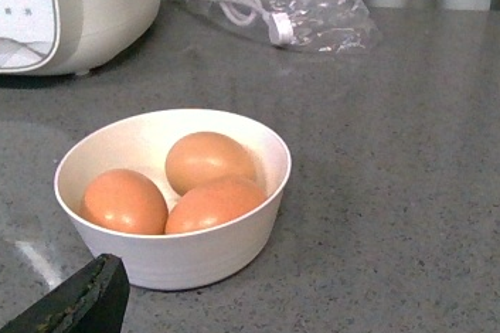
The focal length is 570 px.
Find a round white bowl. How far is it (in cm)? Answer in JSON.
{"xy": [200, 258], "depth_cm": 25.7}
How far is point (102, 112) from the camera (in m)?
0.44
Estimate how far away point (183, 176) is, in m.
0.31
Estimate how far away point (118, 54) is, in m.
0.55
